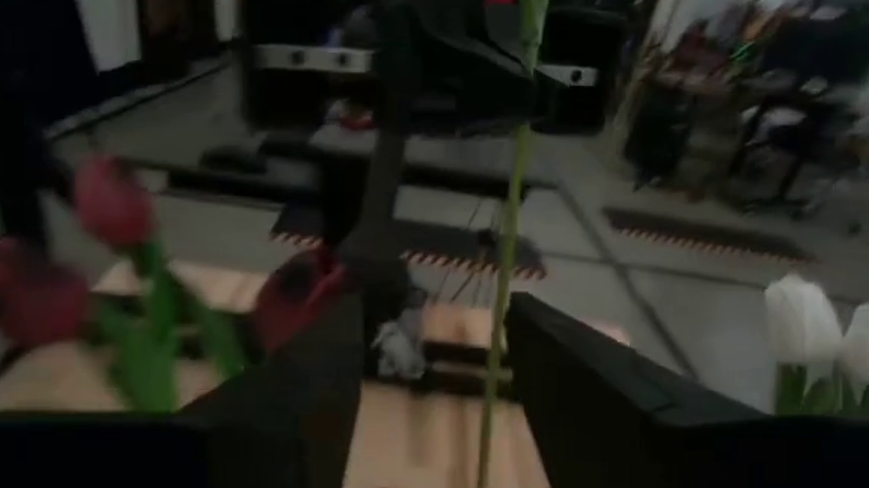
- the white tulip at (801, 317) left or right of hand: right
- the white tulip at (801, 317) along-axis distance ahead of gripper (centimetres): 12.8
